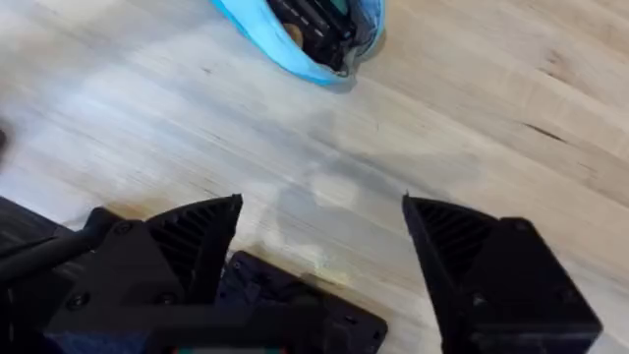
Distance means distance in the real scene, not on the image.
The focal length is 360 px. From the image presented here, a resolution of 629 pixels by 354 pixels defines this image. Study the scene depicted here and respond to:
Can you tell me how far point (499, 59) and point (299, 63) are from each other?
0.745ft

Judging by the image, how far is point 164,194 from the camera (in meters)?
0.419

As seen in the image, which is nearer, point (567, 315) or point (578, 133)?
point (567, 315)

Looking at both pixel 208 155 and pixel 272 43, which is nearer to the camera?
pixel 272 43

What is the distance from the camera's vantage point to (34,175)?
41.9cm

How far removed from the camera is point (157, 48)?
15.96 inches

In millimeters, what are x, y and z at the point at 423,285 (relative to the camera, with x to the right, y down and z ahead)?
(123, 134, 424)

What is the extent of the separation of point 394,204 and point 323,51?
0.187 metres

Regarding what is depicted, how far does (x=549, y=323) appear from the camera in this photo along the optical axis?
9.6cm

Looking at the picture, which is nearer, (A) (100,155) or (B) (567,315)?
(B) (567,315)

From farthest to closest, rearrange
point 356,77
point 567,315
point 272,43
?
point 356,77 → point 272,43 → point 567,315

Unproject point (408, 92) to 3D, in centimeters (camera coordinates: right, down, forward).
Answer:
(10.1, -8.9, 40.6)

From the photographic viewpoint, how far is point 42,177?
1.376 ft

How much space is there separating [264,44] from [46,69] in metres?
0.258

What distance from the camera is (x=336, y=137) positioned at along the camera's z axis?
41.1 centimetres

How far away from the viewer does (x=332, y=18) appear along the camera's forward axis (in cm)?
36.7

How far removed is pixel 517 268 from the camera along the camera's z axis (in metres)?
0.114

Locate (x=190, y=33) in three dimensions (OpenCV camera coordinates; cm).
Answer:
(-14.4, -15.5, 40.4)

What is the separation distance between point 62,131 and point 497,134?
1.637 ft

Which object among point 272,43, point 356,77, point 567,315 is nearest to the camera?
point 567,315

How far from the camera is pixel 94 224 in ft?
1.321

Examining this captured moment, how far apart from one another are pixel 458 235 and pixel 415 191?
282 millimetres

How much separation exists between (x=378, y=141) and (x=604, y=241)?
287 millimetres
